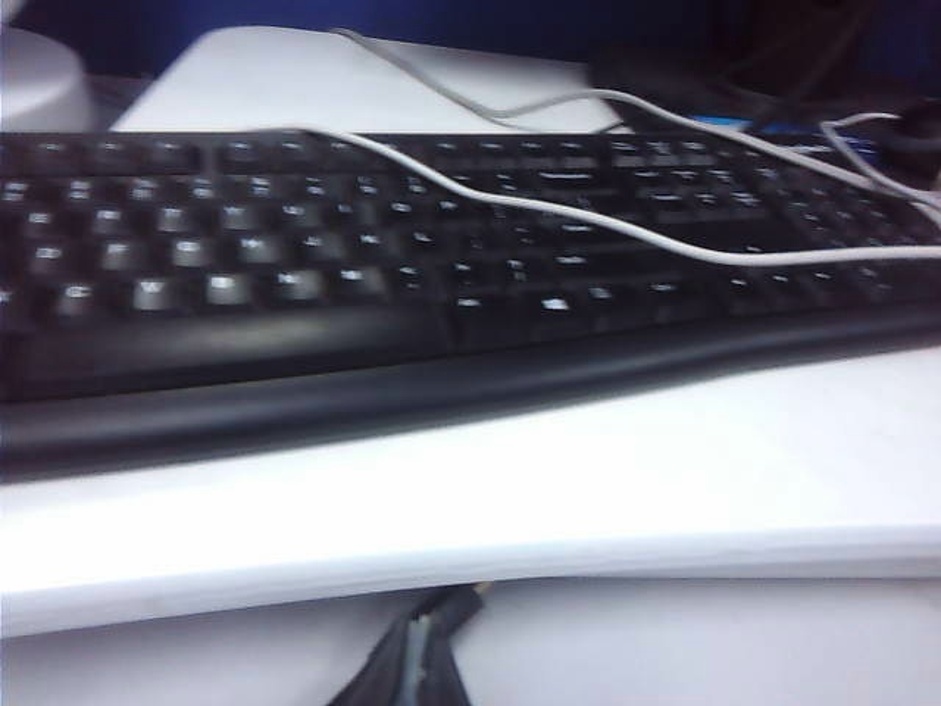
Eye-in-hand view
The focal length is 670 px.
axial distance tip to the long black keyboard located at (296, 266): 13.0 centimeters
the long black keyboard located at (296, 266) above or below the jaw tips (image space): above
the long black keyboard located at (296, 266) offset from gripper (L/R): left: 5.0 centimeters
